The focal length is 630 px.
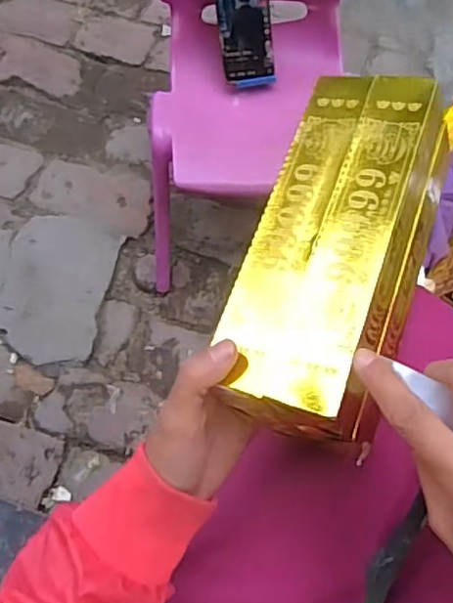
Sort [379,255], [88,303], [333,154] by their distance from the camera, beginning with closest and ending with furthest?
[379,255] < [333,154] < [88,303]

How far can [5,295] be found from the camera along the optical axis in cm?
102.2

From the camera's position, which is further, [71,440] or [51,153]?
[51,153]

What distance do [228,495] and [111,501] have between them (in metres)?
0.111

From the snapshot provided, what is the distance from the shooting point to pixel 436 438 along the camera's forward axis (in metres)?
0.303

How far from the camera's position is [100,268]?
1030 mm

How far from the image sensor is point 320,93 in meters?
0.427

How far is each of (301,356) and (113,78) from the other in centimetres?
98.6

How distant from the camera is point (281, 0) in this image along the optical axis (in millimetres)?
839

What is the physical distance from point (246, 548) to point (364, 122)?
12.04 inches

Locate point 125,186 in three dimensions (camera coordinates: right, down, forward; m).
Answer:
(-0.176, -0.203, 1.097)

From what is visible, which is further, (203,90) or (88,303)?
(88,303)

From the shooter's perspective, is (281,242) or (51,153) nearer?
(281,242)

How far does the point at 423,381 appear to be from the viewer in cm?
32.6

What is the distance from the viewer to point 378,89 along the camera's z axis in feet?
1.352

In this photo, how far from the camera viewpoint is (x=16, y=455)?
36.69 inches

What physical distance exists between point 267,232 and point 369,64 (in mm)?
918

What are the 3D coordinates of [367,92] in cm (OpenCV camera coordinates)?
(9.5, -14.2, 41.3)

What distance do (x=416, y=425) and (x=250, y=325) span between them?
11.0cm

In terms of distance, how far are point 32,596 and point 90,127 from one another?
94.0 cm

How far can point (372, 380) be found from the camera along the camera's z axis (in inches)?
12.80

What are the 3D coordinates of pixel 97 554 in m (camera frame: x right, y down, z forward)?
(-0.072, 0.141, 0.370)

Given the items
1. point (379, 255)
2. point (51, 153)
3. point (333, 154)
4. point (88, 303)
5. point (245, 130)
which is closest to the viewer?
point (379, 255)
